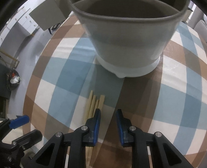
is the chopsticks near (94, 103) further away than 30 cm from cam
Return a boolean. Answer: False
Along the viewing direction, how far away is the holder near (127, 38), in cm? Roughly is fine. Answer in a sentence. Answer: The holder near (127, 38) is at a depth of 5 cm.
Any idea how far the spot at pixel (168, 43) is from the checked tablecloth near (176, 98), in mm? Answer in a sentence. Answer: The distance from the spot at pixel (168, 43) to the checked tablecloth near (176, 98) is 127 mm.
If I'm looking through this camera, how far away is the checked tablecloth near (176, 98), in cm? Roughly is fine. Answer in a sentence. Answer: In camera coordinates, the checked tablecloth near (176, 98) has a depth of 11 cm.
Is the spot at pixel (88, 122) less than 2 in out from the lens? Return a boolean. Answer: False
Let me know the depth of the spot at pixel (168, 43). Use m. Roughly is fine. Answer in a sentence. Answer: The distance between the lens and the spot at pixel (168, 43) is 0.14 m.
